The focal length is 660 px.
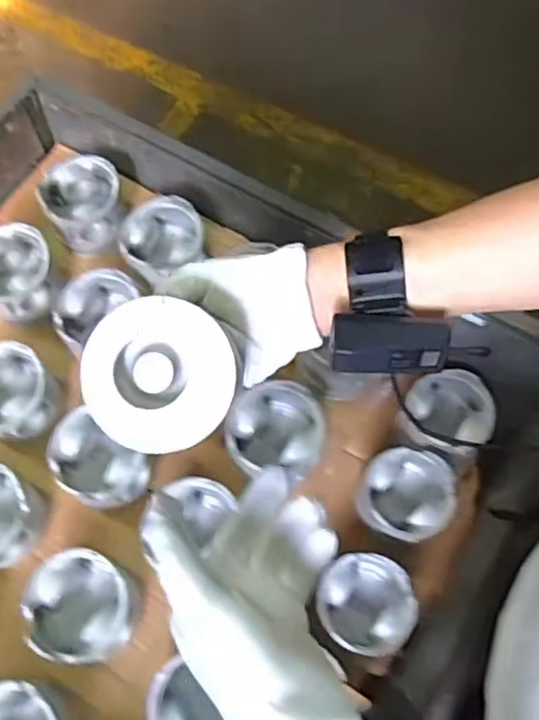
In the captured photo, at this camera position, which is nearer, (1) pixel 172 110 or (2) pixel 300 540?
(2) pixel 300 540

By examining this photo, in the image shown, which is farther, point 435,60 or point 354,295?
point 435,60

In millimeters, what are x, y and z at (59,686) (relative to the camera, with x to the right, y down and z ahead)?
(-196, 304, 603)

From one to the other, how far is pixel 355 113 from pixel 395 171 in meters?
0.400

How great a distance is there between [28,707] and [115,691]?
0.274 ft

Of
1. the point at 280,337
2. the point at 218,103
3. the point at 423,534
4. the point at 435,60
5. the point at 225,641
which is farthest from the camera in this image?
the point at 435,60

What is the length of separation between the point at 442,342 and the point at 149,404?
7.06 inches

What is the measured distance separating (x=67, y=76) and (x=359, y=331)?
1465 mm

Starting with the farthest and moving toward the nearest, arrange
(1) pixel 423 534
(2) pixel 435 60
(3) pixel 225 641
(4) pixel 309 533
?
(2) pixel 435 60
(1) pixel 423 534
(4) pixel 309 533
(3) pixel 225 641

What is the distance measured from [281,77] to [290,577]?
164.3 centimetres

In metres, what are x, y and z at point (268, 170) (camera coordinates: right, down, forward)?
(-0.005, -0.457, 1.569)

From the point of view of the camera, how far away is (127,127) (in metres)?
0.740

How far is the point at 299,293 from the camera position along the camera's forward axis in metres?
0.431

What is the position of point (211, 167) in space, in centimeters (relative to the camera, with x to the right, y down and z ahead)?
(-6.5, -21.5, 72.3)

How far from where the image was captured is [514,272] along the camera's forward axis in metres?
0.409

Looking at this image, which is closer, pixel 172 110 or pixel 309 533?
pixel 309 533

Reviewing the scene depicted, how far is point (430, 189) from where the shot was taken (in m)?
1.505

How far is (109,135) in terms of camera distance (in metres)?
0.761

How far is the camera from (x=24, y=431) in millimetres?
646

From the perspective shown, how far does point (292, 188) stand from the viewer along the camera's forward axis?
4.987 ft

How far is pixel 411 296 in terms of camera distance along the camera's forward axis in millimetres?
422

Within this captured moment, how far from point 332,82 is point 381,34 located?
0.165 m

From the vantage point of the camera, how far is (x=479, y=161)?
1864mm
